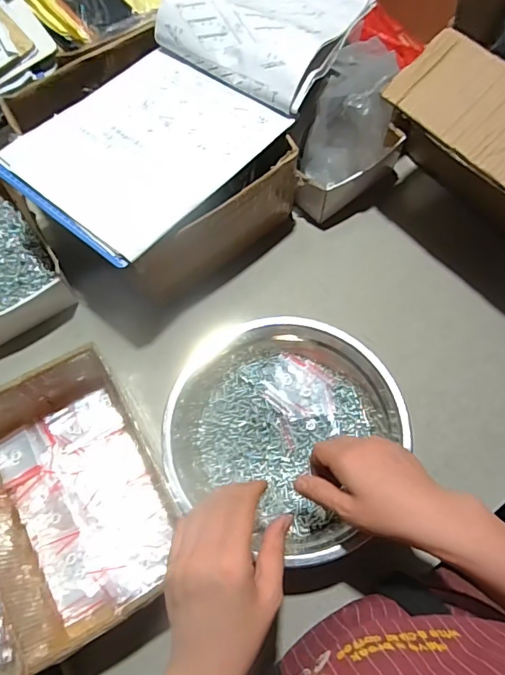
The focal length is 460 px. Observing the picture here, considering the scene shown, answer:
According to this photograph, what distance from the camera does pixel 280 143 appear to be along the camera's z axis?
21.98 inches

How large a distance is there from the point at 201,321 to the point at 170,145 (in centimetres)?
21.5

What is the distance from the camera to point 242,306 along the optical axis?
0.616 metres

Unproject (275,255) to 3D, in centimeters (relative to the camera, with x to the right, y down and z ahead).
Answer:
(3.4, -11.6, 65.2)

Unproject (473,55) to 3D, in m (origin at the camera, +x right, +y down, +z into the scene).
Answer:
(0.259, -0.328, 0.534)

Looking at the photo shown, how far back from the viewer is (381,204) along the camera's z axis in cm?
70.6

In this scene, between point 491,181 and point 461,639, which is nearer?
point 461,639

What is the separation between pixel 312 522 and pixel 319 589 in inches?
2.93

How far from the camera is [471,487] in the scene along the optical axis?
505mm

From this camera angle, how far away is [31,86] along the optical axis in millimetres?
616

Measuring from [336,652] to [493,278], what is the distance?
1.728 ft

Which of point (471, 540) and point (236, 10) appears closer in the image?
point (471, 540)

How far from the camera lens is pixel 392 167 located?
0.705 metres

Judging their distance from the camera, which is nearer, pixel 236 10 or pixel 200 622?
pixel 200 622

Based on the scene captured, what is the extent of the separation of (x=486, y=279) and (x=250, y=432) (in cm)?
40.2

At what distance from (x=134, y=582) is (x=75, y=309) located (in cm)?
34.0

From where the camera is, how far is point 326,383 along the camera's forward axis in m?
0.532

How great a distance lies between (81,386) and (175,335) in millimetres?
130

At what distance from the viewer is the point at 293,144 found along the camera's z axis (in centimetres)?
56.3

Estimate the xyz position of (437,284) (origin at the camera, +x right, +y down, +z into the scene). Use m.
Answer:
(0.252, -0.072, 0.617)

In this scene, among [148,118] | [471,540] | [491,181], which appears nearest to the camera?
[471,540]

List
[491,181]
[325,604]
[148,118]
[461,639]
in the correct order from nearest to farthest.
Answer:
[461,639]
[325,604]
[491,181]
[148,118]

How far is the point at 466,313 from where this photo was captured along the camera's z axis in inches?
23.21
